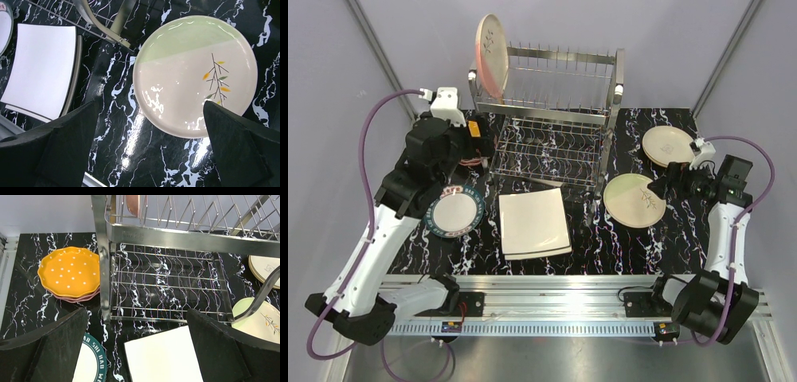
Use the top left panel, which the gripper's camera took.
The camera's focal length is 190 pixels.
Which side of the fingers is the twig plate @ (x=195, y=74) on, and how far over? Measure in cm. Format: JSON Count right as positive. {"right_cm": 7.6}
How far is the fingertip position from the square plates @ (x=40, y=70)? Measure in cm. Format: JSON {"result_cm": 39.5}
